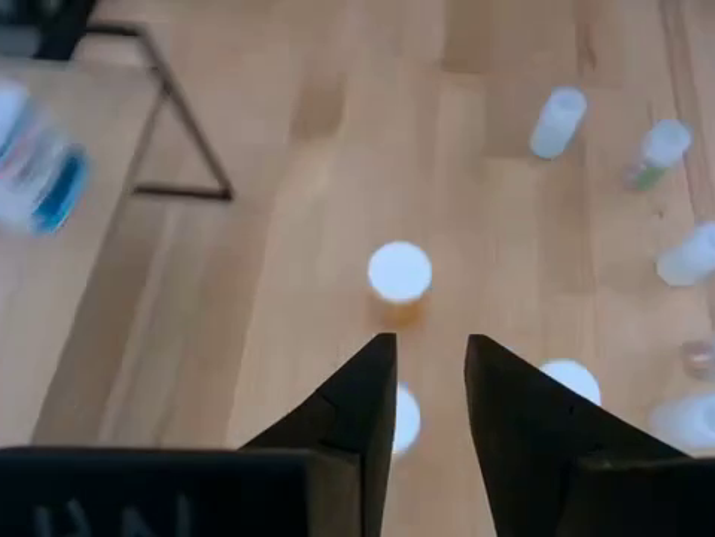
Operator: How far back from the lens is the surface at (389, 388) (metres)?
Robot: 0.08
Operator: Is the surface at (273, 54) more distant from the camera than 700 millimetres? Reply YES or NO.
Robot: NO.
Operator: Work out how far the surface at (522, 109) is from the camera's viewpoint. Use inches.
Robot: 18
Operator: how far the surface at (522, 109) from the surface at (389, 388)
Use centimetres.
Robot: 46
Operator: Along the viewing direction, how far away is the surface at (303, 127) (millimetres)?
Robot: 471
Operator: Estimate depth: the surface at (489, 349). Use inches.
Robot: 4
